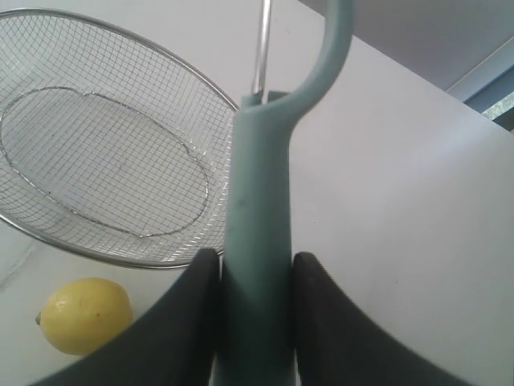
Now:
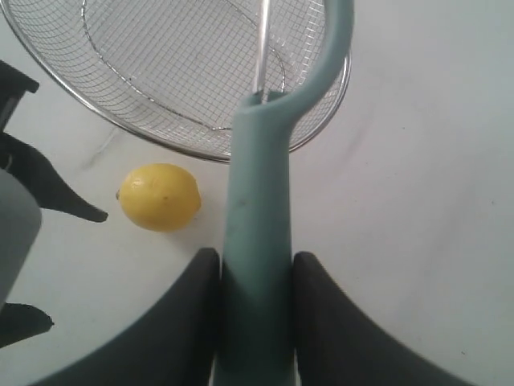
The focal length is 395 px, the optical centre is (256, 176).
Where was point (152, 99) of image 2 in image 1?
[74, 211]
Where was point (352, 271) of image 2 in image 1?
hidden
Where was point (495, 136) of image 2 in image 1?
[387, 223]
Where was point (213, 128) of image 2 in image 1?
[140, 235]
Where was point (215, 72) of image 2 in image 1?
[140, 181]
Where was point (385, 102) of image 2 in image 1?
[297, 200]
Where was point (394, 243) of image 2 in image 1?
hidden
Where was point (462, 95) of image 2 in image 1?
[356, 191]
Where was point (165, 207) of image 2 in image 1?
[96, 326]
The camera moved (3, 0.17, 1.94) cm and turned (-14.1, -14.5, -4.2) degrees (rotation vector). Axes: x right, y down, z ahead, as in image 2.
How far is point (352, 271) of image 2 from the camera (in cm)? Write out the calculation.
In image 1: hidden, so can't triangulate
Depth ~ 36.9 cm
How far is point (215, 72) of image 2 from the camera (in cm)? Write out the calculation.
In image 1: (140, 181)
Lens distortion: small
Corrected for the turn = (140, 181) rotated by (14.1, 14.5, 4.2) degrees = (245, 79)
Shift in x = 245 - 215 = 30 px
Pixels from centre = 245 - 256 = -11 px
Depth = (focal length * move right - pixels from centre * move ahead) / shift = (395 * 3 - (-11) * 1.94) / 30 = (1185 - (-21.34)) / 30 = 1206.34 / 30 = 40.2 cm
